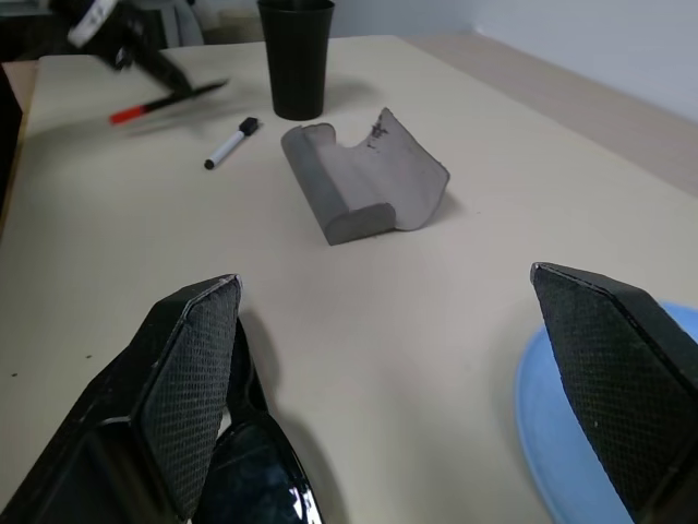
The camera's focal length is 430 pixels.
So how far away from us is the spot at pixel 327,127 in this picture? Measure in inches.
Looks like 16.8 inches.
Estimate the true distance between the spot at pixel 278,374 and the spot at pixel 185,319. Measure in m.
Roughly 0.181 metres in a straight line.
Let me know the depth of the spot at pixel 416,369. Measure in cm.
The depth is 25.0 centimetres.
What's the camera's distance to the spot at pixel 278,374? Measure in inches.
The spot at pixel 278,374 sits about 9.6 inches away.
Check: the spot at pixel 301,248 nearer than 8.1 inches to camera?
No
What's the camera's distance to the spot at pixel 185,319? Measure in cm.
Estimated at 7.2 centimetres.
